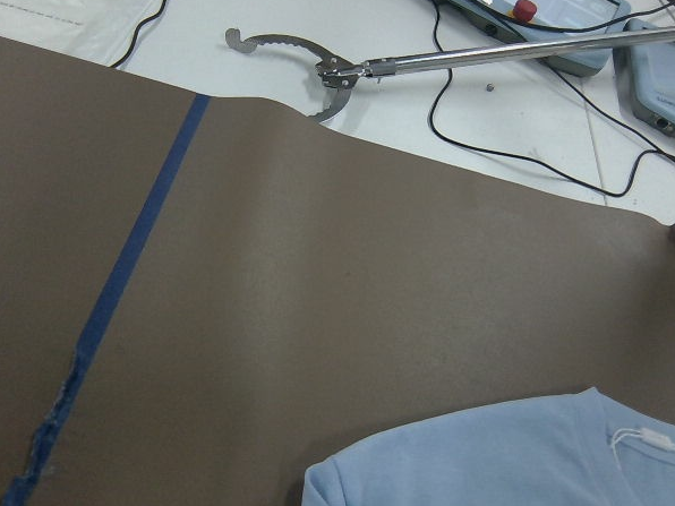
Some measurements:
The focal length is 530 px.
camera range to the spot at pixel (230, 404) (centimeters): 26
true distance the spot at pixel (15, 290) to the spot at pixel (455, 228) (centimeters): 26
closer: the spot at pixel (272, 50) or the spot at pixel (503, 281): spot at pixel (503, 281)
distance camera to the spot at pixel (470, 370) (centimeters): 30
the spot at pixel (15, 290) range from camera (centimeters): 26
the spot at pixel (455, 228) distance from lens (centimeters): 36
